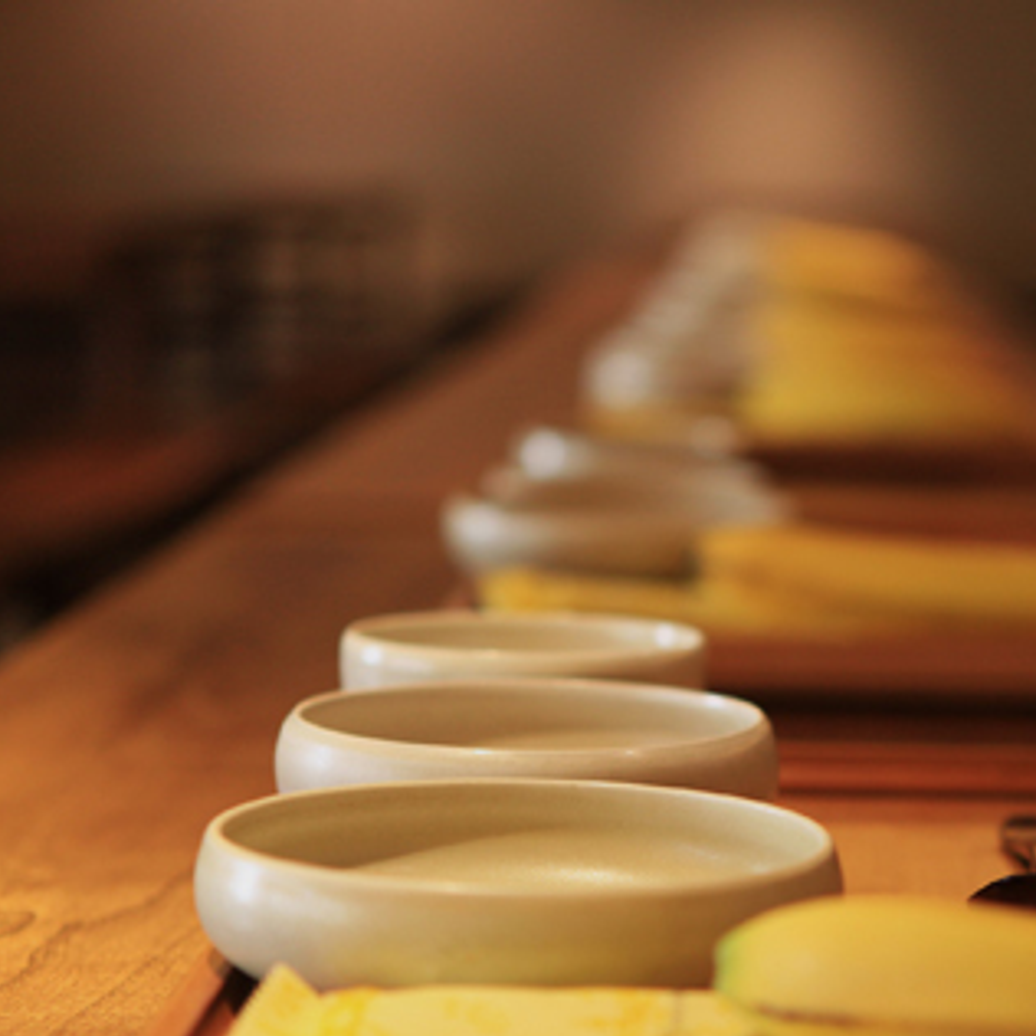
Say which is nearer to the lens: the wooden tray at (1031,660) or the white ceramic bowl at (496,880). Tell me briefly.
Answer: The white ceramic bowl is nearer.
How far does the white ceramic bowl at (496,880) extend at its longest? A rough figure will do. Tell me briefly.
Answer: 14cm.
